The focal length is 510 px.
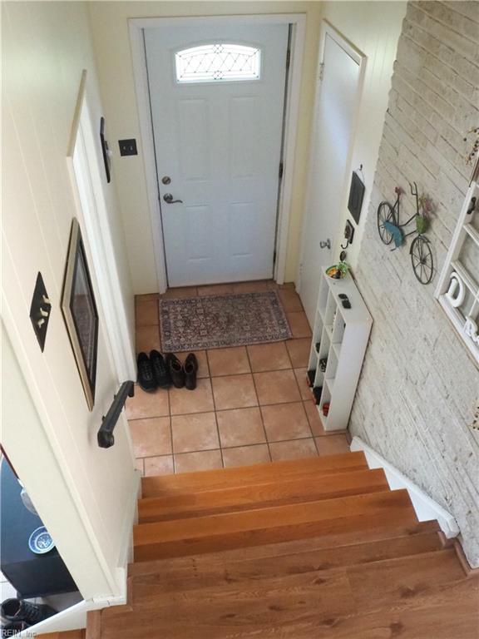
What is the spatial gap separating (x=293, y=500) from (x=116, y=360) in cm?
157

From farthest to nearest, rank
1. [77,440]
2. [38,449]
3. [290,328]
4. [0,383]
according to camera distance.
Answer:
[290,328] > [77,440] > [38,449] > [0,383]

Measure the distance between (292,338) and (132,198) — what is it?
1630 millimetres

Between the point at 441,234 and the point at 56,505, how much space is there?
1.67 meters

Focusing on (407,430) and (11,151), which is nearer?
(11,151)

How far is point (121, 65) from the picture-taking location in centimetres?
330

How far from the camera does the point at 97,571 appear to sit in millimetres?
1729

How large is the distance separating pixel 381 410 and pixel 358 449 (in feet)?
1.43

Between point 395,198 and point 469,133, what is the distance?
65cm

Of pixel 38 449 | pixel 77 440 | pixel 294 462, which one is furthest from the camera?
pixel 294 462

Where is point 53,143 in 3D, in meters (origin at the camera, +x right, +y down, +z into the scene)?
(-0.60, -0.57, 1.67)

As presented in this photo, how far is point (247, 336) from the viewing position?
13.3 ft

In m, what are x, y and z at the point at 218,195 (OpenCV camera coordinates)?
(-0.17, -0.98, 4.04)

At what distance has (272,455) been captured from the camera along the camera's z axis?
3.28 metres

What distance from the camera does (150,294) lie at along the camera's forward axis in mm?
4469

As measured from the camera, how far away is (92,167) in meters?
2.70

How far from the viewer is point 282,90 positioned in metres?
3.61

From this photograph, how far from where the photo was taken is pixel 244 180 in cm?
400

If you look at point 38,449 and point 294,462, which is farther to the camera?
point 294,462

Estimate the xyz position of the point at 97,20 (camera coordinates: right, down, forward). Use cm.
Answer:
(-86, -182, 313)

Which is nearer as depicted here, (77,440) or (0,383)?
(0,383)

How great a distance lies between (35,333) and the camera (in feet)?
3.84

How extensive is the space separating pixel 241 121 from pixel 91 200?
1446mm
